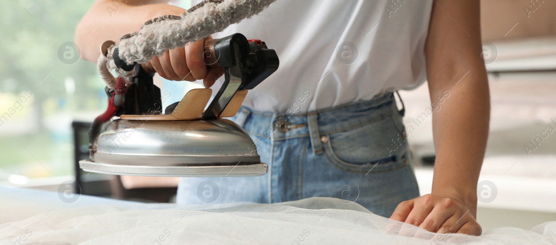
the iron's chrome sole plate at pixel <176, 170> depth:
59.5 centimeters
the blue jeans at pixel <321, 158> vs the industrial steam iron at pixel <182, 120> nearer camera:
the industrial steam iron
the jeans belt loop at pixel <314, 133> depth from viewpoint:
79.1 centimeters
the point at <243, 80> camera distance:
62.2 centimeters
